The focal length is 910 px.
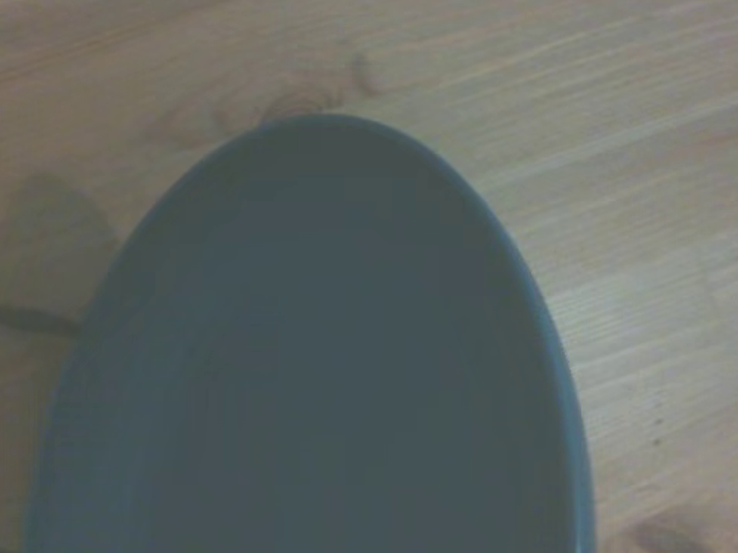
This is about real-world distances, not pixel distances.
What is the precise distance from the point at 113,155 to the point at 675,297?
218 mm

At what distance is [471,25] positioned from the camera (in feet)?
1.12

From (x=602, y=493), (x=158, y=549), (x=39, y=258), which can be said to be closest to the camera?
(x=158, y=549)

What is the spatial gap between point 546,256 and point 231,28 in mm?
142

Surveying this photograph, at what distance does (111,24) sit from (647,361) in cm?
23.2

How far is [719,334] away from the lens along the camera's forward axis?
14.40 inches

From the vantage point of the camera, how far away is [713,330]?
36.5cm

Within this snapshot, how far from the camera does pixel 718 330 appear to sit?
0.37 metres

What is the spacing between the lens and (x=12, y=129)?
11.57 inches

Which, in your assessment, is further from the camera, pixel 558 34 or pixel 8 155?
pixel 558 34

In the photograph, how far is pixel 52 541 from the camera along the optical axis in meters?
0.27

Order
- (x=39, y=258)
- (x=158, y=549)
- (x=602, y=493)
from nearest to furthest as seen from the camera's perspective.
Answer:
(x=158, y=549)
(x=39, y=258)
(x=602, y=493)

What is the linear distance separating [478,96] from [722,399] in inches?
6.05

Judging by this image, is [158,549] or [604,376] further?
[604,376]

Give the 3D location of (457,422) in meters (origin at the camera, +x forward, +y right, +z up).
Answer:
(0.178, 0.017, -0.028)

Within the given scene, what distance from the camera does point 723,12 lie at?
1.223 feet

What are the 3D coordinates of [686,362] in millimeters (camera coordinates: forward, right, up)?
(361, 124, -34)

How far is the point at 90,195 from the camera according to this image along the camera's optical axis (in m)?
0.30

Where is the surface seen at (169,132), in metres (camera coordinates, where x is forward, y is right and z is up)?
(0.308, -0.068, 0.049)

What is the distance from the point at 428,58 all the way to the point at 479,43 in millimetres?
22

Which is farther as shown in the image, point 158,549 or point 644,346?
point 644,346

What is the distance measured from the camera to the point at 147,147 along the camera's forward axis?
1.004 feet

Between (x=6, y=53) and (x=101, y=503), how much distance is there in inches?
5.82
